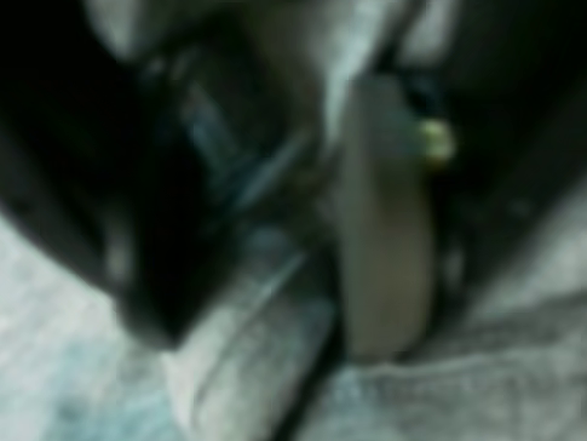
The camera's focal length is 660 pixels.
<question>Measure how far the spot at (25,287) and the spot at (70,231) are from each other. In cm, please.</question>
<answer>Looks like 4.2 centimetres.</answer>
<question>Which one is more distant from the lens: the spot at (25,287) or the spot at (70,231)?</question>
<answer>The spot at (25,287) is more distant.</answer>
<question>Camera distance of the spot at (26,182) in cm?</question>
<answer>7.3 centimetres from the camera.</answer>
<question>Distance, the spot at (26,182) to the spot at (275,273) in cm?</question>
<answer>Looks like 3.7 centimetres.</answer>
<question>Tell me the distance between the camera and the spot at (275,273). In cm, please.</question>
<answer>Depth: 9.6 centimetres.</answer>
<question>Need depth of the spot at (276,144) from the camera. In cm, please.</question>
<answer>The camera is 10.8 centimetres from the spot at (276,144).</answer>
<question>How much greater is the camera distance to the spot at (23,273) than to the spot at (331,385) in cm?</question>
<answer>Roughly 2.5 centimetres farther from the camera.</answer>
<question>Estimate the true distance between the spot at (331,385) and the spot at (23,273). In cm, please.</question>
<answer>About 6.1 centimetres.</answer>
